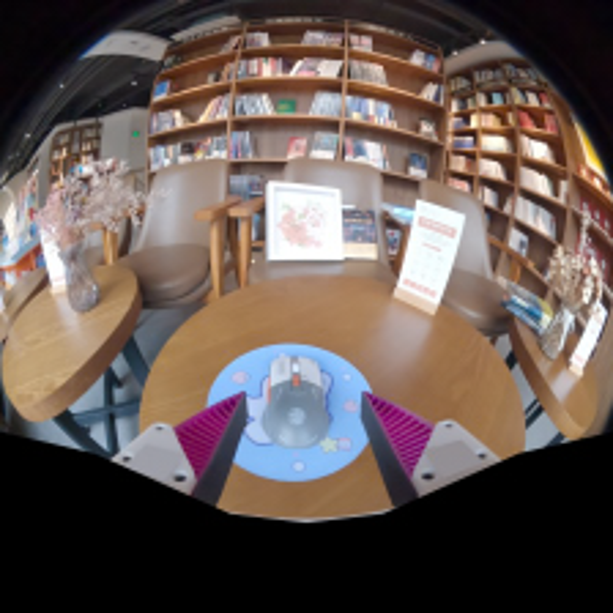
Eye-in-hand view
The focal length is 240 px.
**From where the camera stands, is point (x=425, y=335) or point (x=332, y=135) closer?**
That's point (x=425, y=335).

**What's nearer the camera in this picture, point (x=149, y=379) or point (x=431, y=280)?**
That would be point (x=149, y=379).

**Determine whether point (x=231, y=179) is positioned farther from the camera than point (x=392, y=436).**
Yes

